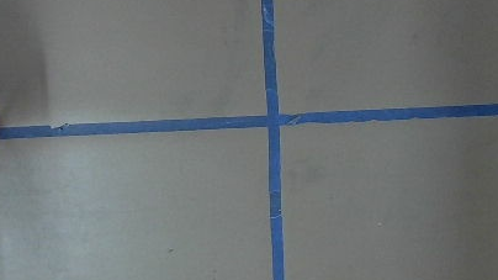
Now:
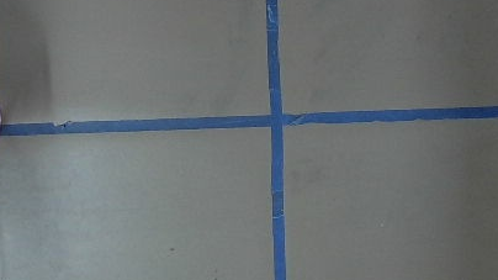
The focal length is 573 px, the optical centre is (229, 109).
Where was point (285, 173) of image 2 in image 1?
[282, 173]
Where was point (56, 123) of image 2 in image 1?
[53, 126]
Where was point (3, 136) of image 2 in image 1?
[0, 139]
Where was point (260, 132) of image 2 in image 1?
[257, 132]
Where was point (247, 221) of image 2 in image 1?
[245, 221]
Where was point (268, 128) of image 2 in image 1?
[265, 129]
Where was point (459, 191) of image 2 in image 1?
[456, 190]
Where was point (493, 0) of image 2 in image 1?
out of view
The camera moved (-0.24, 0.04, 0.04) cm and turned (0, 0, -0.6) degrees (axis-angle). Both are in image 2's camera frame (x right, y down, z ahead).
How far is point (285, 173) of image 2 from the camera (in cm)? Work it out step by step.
Same point in image 1: (282, 173)
Lens distortion: small
Without the rotation = (282, 173) rotated by (0, 0, 0.6) degrees = (281, 174)
Shift in x = 281 − 285 = -4 px, too small to triangulate
Estimated depth ≈ 49.7 cm
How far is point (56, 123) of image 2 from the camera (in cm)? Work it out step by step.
Same point in image 1: (53, 126)
Lens distortion: small
Without the rotation = (53, 126) rotated by (0, 0, 0.6) degrees = (53, 124)
Shift in x = 53 − 56 = -3 px, too small to triangulate
Estimated depth ≈ 49.1 cm
